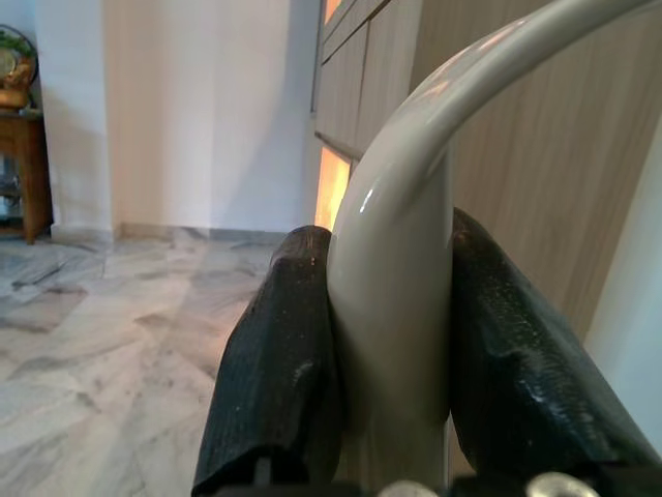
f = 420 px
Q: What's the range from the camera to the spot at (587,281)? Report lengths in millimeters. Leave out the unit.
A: 783
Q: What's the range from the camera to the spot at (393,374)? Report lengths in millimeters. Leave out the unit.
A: 66
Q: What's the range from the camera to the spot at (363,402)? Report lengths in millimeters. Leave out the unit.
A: 68
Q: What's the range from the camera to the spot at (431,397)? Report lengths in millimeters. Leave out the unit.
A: 67
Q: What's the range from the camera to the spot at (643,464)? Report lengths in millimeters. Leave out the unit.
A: 62
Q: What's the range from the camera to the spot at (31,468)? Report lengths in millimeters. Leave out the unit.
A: 982
